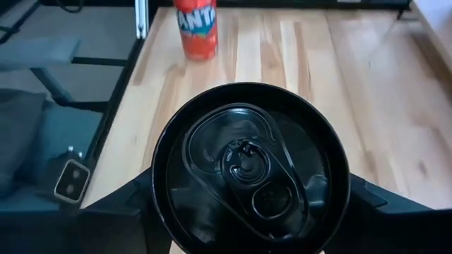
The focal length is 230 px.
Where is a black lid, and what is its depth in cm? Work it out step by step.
Pixel: (242, 176)
Edge pixels: (153, 167), (347, 167)
Size in pixels = 347 - 153 = 194 px
Real size ≈ 6.2 cm
Depth = focal length · real size / size in pixels = 230 · 6.2 / 194 = 7.4 cm
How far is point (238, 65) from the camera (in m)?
0.42
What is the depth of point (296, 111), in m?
0.08
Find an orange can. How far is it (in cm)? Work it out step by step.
Pixel: (196, 10)
Edge pixels: (179, 30), (217, 28)
Size in pixels = √((217 - 179)² + (30 - 28)²) = 38 px
Real size ≈ 6.1 cm
Depth = focal length · real size / size in pixels = 230 · 6.1 / 38 = 36.9 cm
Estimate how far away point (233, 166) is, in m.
0.07
